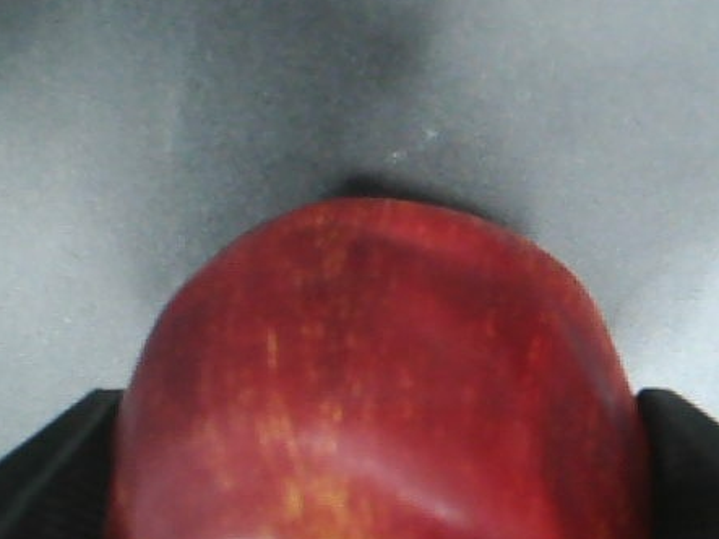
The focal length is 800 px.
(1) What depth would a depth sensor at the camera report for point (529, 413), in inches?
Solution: 3.5
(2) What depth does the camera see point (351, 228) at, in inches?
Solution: 4.2
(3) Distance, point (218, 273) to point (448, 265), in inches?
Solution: 1.2
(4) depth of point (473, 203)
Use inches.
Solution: 5.6
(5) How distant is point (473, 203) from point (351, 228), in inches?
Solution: 1.6
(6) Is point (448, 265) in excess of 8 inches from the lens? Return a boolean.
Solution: false
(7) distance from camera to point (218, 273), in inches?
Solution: 4.1
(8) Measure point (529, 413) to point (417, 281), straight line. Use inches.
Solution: 0.8
